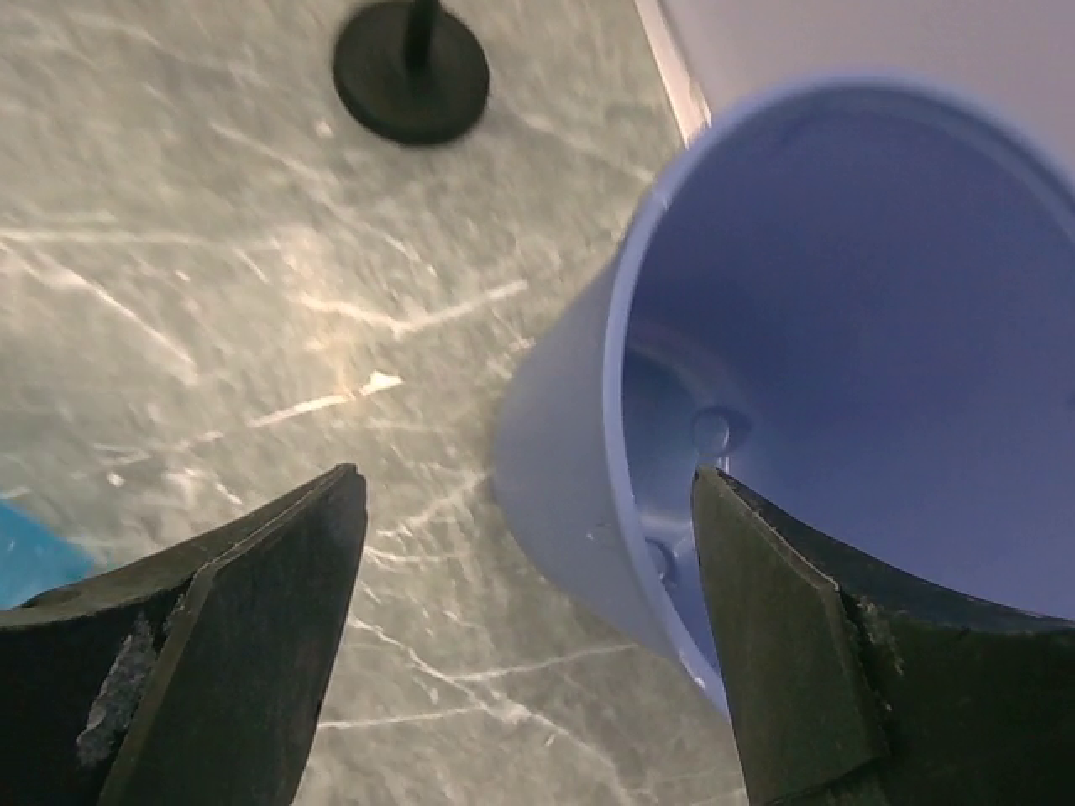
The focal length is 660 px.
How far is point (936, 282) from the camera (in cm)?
31.5
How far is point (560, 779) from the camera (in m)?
0.434
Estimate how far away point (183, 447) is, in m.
0.394
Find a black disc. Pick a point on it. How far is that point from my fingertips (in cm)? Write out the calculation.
Where the fingertips would meet: pixel (526, 481), depth ~ 14.9 cm
Black disc: pixel (415, 108), depth ~ 45.2 cm
Ahead = object depth - fingertip depth = 45.2 - 14.9 = 30.3 cm
Right of the fingertips ~ -8.7 cm
Down from the fingertips ~ -21.9 cm
Total distance = sqrt(ahead**2 + right**2 + down**2) = sqrt(30.3**2 + (-8.7)**2 + (-21.9)**2) = 38.4 cm
